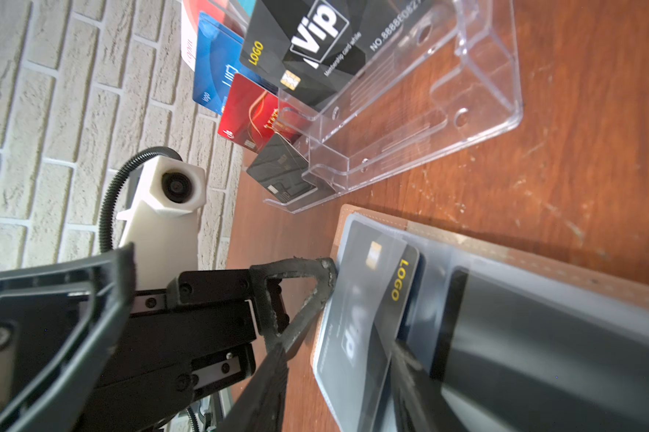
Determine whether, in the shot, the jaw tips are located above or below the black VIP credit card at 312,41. below
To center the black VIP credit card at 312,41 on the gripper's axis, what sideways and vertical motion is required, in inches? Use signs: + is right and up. -0.4, 4.0
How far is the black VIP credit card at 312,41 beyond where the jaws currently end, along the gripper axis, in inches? 2.9
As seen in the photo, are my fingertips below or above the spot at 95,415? above
